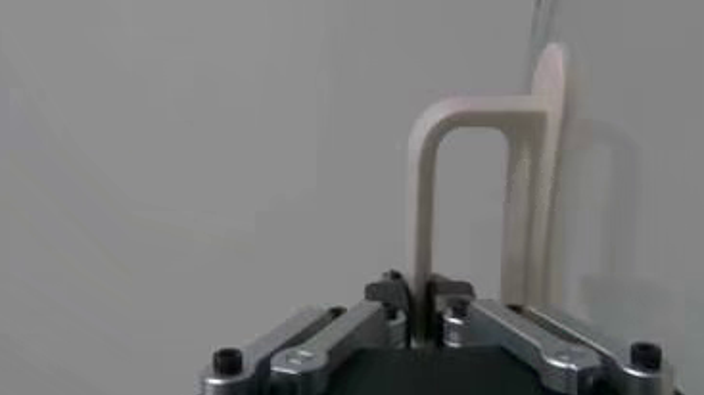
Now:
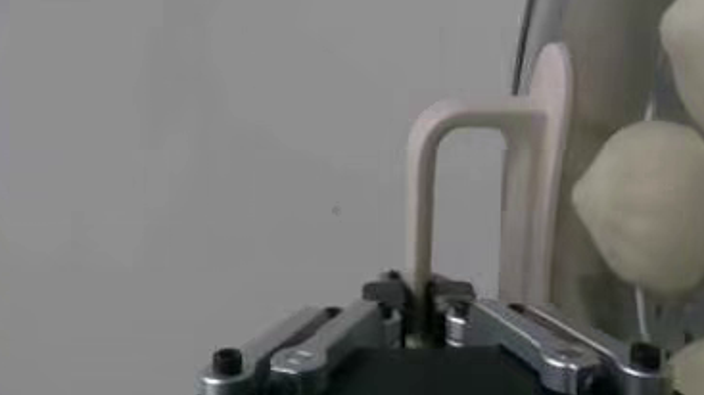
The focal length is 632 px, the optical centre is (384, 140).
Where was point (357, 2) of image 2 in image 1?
out of view
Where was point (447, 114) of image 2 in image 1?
moved
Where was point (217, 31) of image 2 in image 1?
out of view
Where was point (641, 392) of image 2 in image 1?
on the gripper
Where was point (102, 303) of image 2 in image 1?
out of view
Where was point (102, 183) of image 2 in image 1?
out of view
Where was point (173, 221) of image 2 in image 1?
out of view
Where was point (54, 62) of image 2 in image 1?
out of view
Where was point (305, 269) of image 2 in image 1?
out of view
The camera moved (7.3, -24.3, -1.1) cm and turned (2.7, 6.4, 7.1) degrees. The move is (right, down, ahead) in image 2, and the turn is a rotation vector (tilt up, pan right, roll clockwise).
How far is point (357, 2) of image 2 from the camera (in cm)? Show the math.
Same point in image 1: out of view, so can't triangulate
Depth by eye ≈ 50.8 cm
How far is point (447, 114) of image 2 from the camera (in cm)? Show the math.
Same point in image 1: it moved, so can't triangulate
Depth by eye ≈ 22.2 cm
